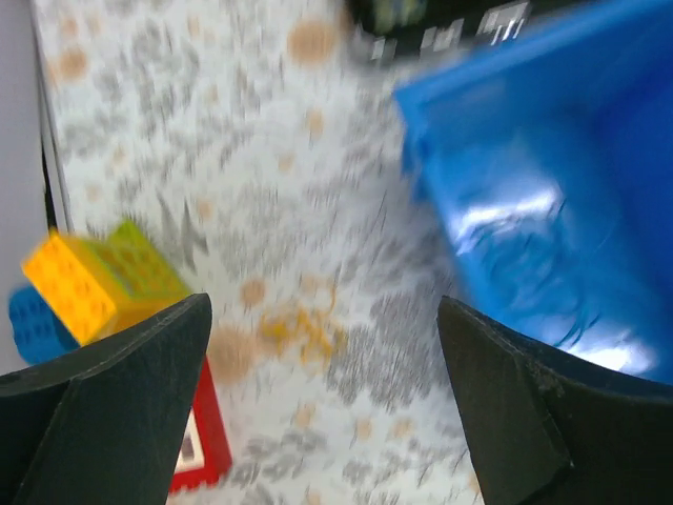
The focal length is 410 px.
When you look at this photo, can you tell me which of the two, pixel (106, 59) or pixel (589, 239), is positioned farther away from the camera that took it? Reply in plain English. -> pixel (106, 59)
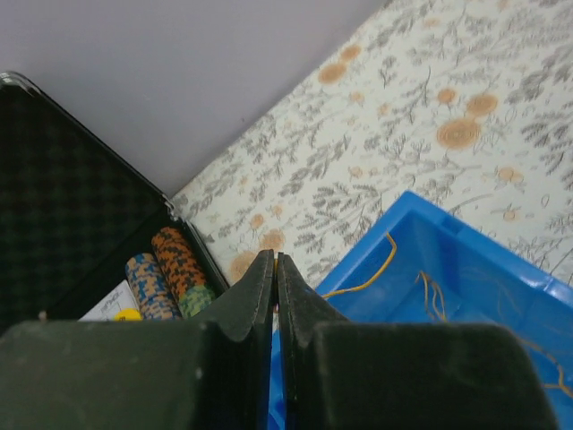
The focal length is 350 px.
When you look at this photo, can you tell me which of the two, pixel (151, 202) or pixel (413, 184), is positioned farther away from the camera that took it? Reply in plain English. -> pixel (151, 202)
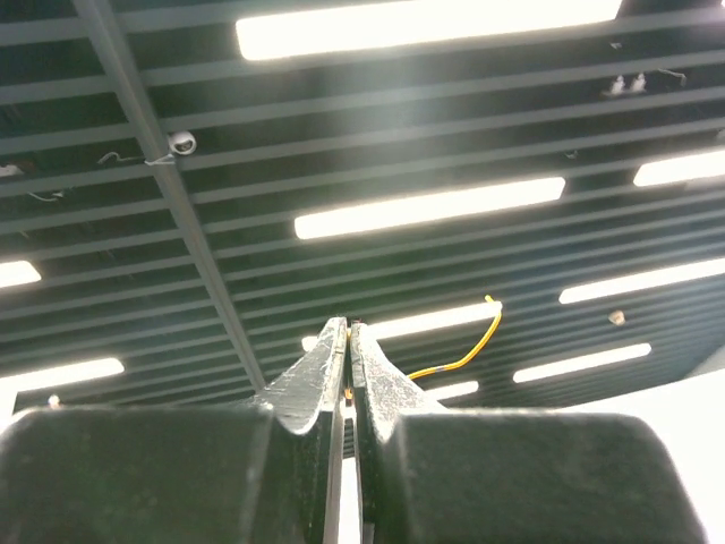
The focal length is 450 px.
When you look at this photo, can you tell me which of the two, pixel (240, 362) or pixel (574, 186), is positioned farther away from the camera that took it? Reply in plain English. -> pixel (240, 362)
